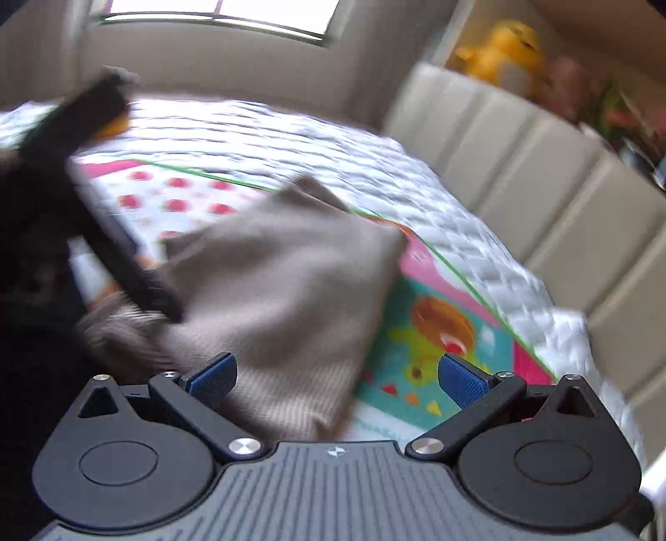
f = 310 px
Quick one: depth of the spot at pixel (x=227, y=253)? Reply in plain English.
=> About 24.7cm.
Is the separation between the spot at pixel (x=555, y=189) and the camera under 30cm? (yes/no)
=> No.
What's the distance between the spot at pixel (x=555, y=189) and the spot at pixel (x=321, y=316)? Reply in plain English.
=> I'd say 57.6cm.
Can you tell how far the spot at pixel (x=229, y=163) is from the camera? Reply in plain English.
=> Depth: 44.1cm.
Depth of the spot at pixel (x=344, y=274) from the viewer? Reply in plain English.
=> Its depth is about 27.4cm.
